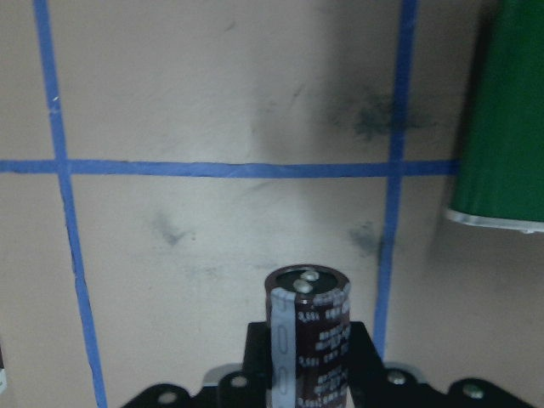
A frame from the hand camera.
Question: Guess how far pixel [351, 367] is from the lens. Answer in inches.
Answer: 5.5 in

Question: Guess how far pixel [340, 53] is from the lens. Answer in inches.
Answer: 10.1 in

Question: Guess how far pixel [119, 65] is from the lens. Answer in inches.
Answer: 10.6 in

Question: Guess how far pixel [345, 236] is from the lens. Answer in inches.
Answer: 11.6 in

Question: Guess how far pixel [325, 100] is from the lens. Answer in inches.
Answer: 10.5 in

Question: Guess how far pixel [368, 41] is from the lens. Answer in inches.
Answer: 10.0 in

